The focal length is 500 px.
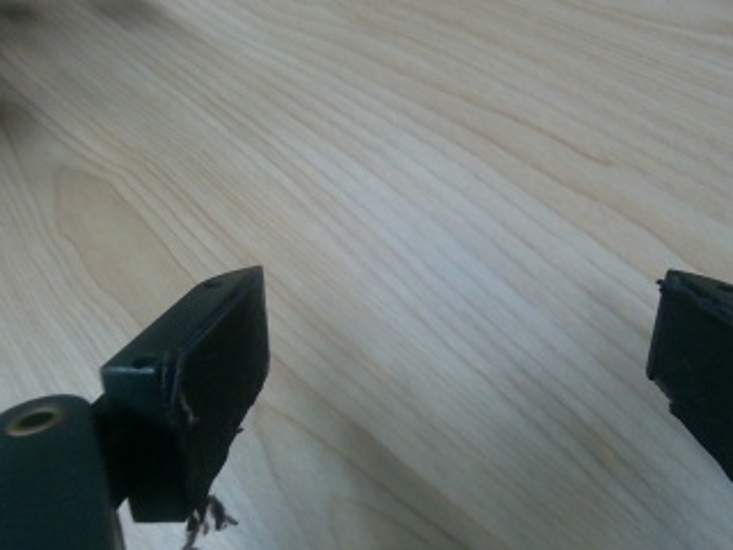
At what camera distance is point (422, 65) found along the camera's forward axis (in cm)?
19.8

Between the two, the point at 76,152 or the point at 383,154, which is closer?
the point at 383,154

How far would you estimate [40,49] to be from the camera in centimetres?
24.0

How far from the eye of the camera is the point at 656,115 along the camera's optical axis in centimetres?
16.5

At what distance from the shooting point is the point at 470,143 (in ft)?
0.56

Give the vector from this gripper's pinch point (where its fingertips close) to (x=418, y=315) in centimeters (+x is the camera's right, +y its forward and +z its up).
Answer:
(-0.4, 2.6, -0.5)

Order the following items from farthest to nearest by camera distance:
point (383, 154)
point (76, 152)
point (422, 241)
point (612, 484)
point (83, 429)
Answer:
point (76, 152) > point (383, 154) > point (422, 241) > point (612, 484) > point (83, 429)

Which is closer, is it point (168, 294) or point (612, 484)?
point (612, 484)

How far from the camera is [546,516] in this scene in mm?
106

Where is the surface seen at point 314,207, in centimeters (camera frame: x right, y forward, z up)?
(-1.6, 16.5, 2.2)

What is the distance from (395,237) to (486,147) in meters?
0.05

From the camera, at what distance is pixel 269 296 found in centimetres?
14.9

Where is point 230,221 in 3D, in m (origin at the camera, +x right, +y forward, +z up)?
(-0.044, 0.167, 0.018)

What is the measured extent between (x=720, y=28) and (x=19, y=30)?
31.3cm

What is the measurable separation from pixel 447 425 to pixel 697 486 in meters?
0.06

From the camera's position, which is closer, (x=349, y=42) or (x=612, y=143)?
(x=612, y=143)

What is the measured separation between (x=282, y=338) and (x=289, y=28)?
15.3 cm

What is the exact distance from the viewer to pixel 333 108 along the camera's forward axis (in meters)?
0.19

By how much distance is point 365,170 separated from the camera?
0.17m

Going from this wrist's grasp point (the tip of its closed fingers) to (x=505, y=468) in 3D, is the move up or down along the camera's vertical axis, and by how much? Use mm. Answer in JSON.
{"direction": "down", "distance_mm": 38}

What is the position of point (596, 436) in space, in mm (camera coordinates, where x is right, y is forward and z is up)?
(54, 113, -38)

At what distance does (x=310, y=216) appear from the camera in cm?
16.3

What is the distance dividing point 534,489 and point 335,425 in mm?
49

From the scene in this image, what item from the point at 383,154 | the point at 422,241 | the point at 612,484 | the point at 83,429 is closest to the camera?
the point at 83,429

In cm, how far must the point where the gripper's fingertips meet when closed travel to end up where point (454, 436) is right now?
3.3

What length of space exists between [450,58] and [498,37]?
0.02 meters

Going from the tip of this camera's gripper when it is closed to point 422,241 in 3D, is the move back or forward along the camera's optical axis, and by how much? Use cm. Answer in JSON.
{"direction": "forward", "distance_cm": 4.0}
